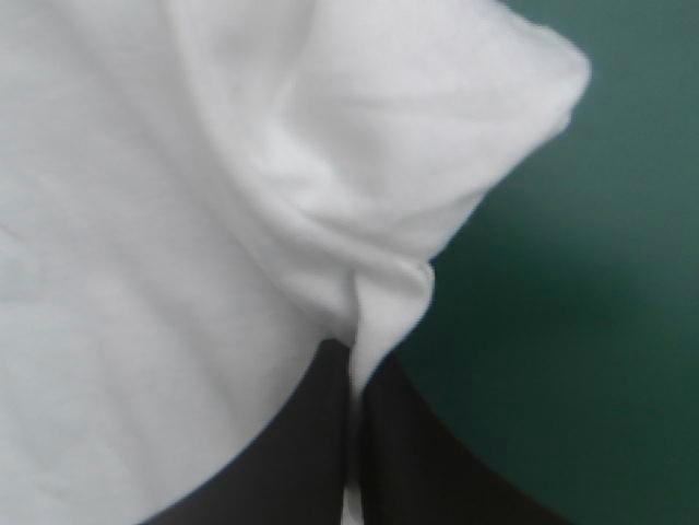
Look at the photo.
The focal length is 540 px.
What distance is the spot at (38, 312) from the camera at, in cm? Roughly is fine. about 14 cm
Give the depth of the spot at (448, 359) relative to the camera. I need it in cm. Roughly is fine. about 13 cm
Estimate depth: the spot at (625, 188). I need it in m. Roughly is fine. about 0.11 m
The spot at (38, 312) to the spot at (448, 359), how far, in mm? about 107 mm
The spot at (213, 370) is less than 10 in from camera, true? yes
